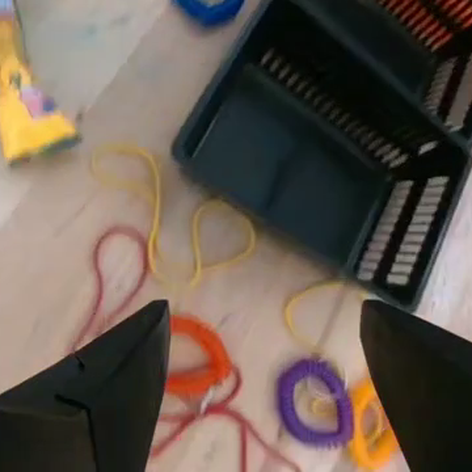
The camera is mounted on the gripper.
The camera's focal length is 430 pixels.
Q1. Approaching the orange coil at 188,384 to sweep it over to the purple coil at 310,367: come at it from the right or left, in camera terms?
A1. left

Q2. Does moving the orange coil at 188,384 rightward, as the camera sees it, eat into the gap between it and the purple coil at 310,367?
A2. yes

Q3. If you covered the left half of this photo with your hand, would most of the black basket at 314,139 still be visible?
A3. yes

